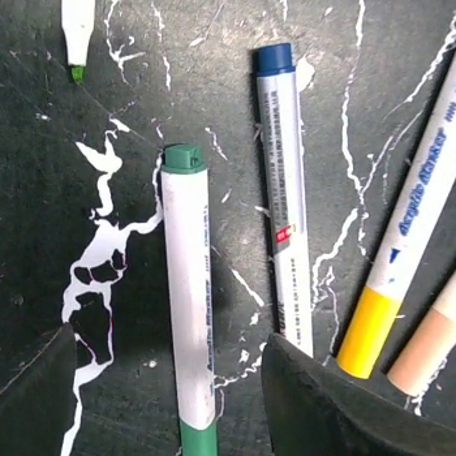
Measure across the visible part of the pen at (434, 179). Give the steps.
Actual size: about 1.3 cm
Opposite edges: (410, 169), (451, 186)
Size in the image = sqrt((451 - 410)^2 + (186 - 169)^2) = 44 px
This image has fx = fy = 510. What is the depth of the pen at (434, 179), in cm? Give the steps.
Depth = focal length * actual size / size in the image = 510 * 1.3 / 44 = 15.1 cm
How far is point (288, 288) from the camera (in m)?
0.159
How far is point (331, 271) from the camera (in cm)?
16.9
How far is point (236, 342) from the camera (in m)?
0.174
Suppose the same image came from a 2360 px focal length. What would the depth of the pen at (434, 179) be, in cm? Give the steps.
Depth = focal length * actual size / size in the image = 2360 * 1.3 / 44 = 69.7 cm
